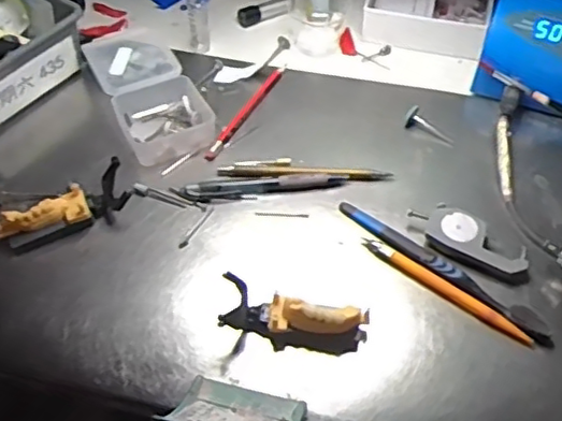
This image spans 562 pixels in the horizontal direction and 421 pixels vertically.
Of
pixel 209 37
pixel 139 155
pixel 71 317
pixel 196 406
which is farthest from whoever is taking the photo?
pixel 209 37

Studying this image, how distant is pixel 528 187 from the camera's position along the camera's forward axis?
0.56 metres

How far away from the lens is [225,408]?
42.4cm

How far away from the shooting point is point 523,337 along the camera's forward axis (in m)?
0.47

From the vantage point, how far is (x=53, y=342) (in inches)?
18.29

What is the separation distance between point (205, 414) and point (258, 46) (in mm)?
418

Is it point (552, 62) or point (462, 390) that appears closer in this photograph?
point (462, 390)

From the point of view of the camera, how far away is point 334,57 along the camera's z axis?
27.12 inches

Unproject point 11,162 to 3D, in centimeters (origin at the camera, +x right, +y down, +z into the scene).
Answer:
(-23.8, -4.2, 59.8)

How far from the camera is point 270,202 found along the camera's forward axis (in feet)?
1.80

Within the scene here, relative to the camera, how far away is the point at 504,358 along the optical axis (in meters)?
0.46

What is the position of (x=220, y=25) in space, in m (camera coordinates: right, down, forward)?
(-0.064, -0.196, 0.713)

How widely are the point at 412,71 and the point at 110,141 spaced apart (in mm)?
305

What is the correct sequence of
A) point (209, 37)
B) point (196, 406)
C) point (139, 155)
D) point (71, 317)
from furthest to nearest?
point (209, 37) > point (139, 155) > point (71, 317) > point (196, 406)

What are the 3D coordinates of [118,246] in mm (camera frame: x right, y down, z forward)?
(-126, 28, 523)

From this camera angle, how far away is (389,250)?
0.52 meters

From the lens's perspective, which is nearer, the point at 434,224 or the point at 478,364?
the point at 478,364

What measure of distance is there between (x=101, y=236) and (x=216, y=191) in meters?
0.10

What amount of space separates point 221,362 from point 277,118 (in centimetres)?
24.8

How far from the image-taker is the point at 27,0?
26.36 inches

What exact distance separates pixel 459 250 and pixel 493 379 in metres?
0.10

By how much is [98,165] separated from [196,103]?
102 mm

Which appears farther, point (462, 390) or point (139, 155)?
point (139, 155)
